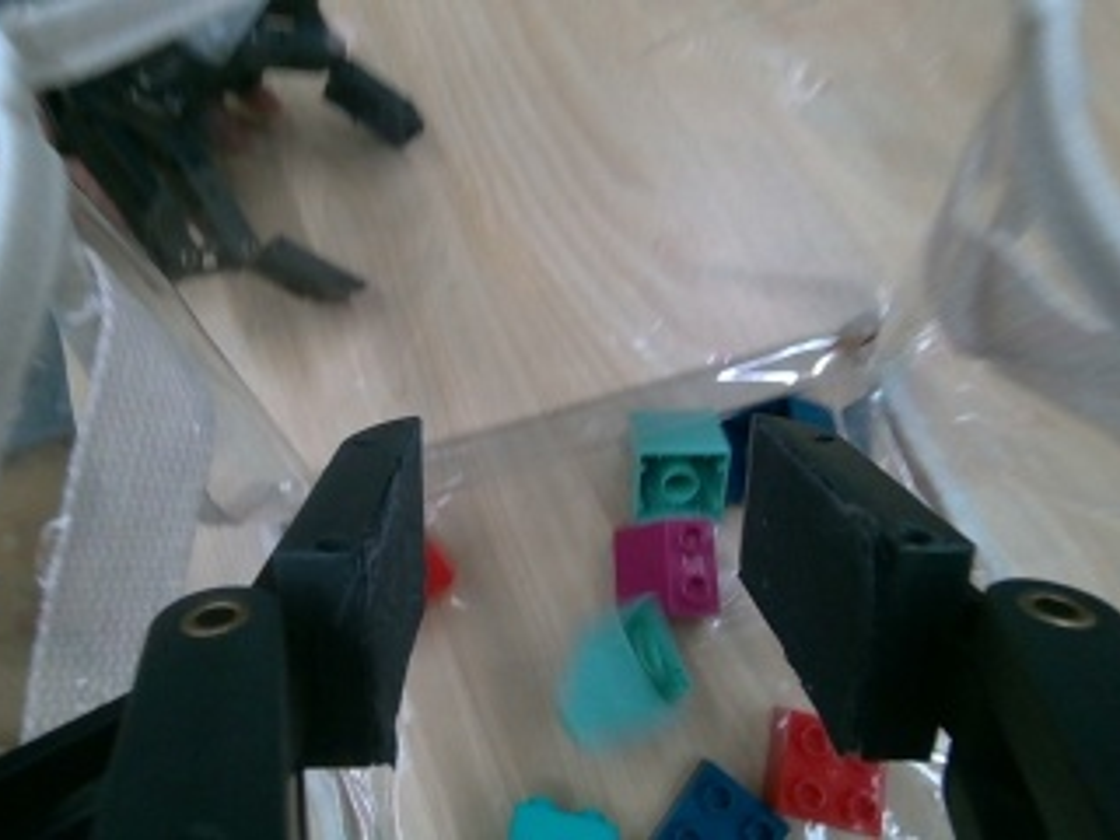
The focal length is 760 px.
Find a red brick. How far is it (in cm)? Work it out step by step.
Position in the image: (820, 771)
Edge pixels: (772, 761), (879, 781)
Apparent size = √((879 - 772)² + (781 - 761)²) = 109 px
Physical size ≈ 3.2 cm
Distance = focal length × physical size / apparent size = 760 × 3.2 / 109 = 22.3 cm
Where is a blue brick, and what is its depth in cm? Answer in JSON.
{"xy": [719, 803], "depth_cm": 24.2}
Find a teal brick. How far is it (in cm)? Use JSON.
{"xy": [680, 463], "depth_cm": 25.9}
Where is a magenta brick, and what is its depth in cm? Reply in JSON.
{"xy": [666, 568], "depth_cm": 24.6}
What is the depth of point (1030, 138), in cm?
10.2
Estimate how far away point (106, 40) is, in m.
0.12
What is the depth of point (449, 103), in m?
0.34
